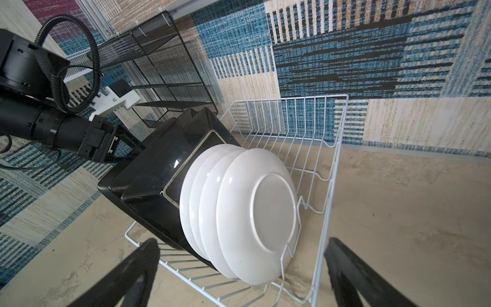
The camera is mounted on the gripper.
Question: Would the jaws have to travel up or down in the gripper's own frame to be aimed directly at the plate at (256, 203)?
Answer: Down

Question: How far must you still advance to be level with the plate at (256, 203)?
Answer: About 12.8cm

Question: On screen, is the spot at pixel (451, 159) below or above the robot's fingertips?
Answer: Above

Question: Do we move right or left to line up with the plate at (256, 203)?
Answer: Right

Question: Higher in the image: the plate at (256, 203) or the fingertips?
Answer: The plate at (256, 203)

